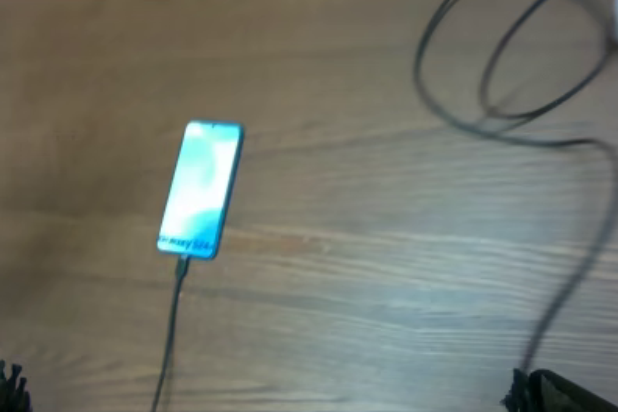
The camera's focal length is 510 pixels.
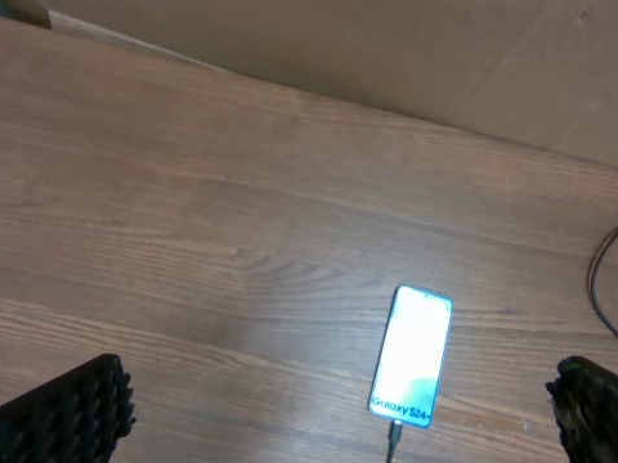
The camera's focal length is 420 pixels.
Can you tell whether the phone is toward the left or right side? right
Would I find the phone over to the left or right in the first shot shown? left
